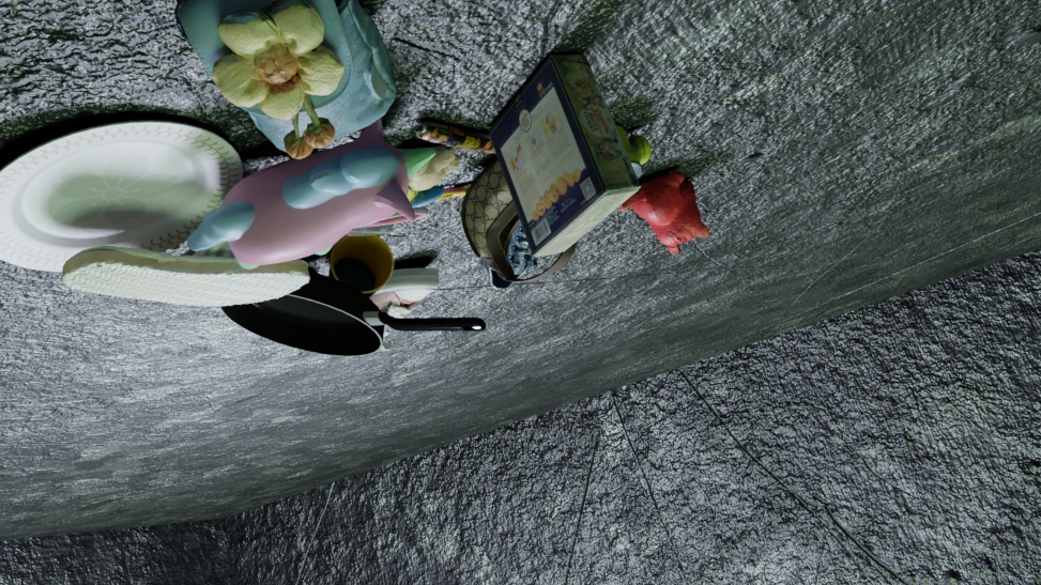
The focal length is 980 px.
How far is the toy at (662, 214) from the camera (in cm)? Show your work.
Endpoints: (641, 181), (707, 237)
Physical size ≈ 11.1 cm
Size in pixels = √((707 - 641)² + (237 - 181)²) = 87 px
Depth = focal length · physical size / size in pixels = 980 · 11.1 / 87 = 125.0 cm
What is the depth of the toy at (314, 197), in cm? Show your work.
Endpoints: (187, 244), (407, 167)
Physical size ≈ 21.6 cm
Size in pixels = √((407 - 187)² + (244 - 167)²) = 233 px
Depth = focal length · physical size / size in pixels = 980 · 21.6 / 233 = 90.8 cm
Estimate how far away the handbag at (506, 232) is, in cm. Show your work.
Endpoints: (470, 184), (552, 274)
Physical size ≈ 13.3 cm
Size in pixels = √((552 - 470)² + (274 - 184)²) = 122 px
Depth = focal length · physical size / size in pixels = 980 · 13.3 / 122 = 106.8 cm
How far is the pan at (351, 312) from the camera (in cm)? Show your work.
Endpoints: (223, 309), (484, 327)
Physical size ≈ 30.8 cm
Size in pixels = √((484 - 223)² + (327 - 309)²) = 262 px
Depth = focal length · physical size / size in pixels = 980 · 30.8 / 262 = 115.2 cm
